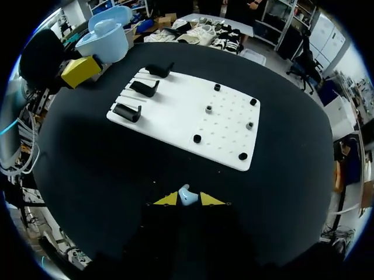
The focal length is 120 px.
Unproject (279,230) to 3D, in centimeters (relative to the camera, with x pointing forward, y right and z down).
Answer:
(15.9, 18.7, 17.4)

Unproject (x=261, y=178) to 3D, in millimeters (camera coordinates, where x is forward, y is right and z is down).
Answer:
(190, 131, 58)

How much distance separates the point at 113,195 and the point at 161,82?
25.0 cm

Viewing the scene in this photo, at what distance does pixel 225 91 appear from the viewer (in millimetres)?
231

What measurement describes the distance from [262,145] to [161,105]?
0.687 ft

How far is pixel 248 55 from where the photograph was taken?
3.392 feet

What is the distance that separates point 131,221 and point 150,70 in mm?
305

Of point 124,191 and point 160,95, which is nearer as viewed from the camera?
point 124,191

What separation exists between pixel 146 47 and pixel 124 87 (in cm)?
21.9

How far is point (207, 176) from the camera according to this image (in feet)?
0.63

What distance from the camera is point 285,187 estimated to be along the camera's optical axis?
18.4 cm

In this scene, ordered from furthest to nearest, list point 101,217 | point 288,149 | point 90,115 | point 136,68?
point 136,68, point 90,115, point 288,149, point 101,217

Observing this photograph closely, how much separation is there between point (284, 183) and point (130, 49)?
0.61 m

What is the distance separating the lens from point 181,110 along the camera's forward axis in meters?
0.22

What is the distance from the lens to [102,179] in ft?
0.62

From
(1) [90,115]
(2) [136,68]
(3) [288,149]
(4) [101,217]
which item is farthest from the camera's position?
(2) [136,68]

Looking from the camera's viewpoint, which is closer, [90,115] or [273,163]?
[273,163]

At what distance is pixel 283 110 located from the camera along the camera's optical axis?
232 millimetres

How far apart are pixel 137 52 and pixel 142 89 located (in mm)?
245

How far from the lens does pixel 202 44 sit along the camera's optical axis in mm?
618

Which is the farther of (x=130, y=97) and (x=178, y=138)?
(x=130, y=97)

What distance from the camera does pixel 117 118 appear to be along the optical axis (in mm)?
217

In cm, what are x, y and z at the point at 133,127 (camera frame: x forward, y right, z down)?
(21.0, -10.4, -3.6)
